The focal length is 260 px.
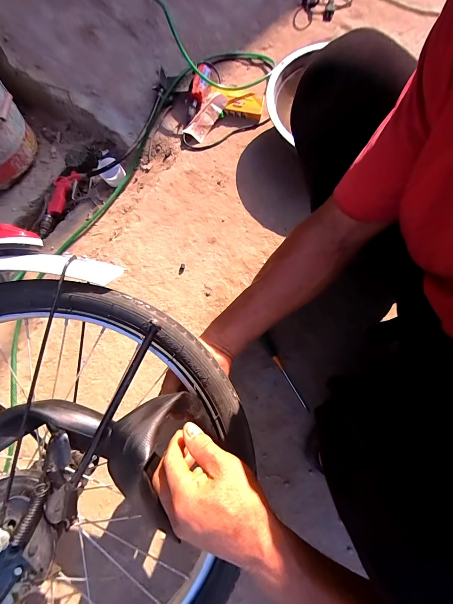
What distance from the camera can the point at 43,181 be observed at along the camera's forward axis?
26.95 inches

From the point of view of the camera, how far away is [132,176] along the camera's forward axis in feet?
2.343

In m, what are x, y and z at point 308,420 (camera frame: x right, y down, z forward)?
(0.169, 0.245, 0.541)

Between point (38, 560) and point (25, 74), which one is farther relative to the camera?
point (25, 74)

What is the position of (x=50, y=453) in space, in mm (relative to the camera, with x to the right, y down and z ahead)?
(-179, 153, 266)

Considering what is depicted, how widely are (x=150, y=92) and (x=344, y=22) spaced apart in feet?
2.196

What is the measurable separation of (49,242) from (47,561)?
628mm

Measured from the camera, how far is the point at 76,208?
69.6 cm

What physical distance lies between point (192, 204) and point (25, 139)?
1.446 ft

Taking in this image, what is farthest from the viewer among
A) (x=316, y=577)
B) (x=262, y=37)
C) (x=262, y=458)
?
(x=262, y=37)

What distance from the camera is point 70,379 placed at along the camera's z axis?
570 mm

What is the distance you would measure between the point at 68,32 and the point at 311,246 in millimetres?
880

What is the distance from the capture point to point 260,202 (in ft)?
2.285

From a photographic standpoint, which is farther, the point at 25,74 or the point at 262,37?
the point at 262,37

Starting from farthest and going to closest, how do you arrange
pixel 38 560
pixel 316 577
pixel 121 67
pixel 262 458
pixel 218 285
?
pixel 121 67
pixel 218 285
pixel 262 458
pixel 38 560
pixel 316 577

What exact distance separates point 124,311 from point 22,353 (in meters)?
0.426

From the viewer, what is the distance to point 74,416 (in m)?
0.297

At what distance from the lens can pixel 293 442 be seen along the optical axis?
0.536 meters

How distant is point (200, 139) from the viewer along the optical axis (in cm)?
71.9

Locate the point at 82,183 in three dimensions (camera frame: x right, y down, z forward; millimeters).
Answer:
(-382, -315, 696)

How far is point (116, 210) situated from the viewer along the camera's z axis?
0.684 metres

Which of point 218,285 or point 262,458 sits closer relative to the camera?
point 262,458

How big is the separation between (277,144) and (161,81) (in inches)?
13.74
